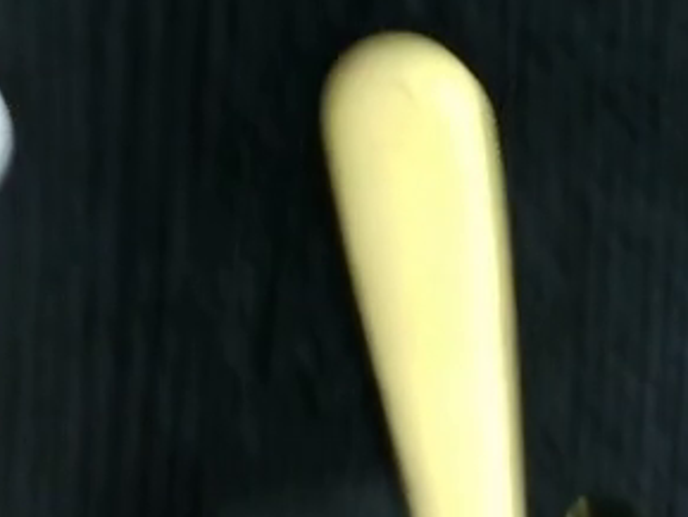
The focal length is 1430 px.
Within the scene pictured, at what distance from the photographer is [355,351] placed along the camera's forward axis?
0.672 feet

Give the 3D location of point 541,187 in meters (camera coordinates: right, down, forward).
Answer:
(0.028, -0.010, 0.199)

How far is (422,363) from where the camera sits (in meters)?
0.198

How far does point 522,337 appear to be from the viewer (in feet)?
0.667

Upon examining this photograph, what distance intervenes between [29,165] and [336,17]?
4.7 centimetres

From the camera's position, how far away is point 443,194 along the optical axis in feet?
0.631

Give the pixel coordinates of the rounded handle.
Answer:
[413, 201]

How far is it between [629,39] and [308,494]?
7.9 cm

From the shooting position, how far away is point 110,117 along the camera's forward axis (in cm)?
19.9

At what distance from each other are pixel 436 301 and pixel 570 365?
23 millimetres

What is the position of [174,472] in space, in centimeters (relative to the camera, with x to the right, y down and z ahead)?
(-2.4, 3.1, 20.9)

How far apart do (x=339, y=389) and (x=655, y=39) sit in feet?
0.217

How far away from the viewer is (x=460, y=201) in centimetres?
19.3

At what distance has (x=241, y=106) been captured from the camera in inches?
7.79

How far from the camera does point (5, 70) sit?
198 mm
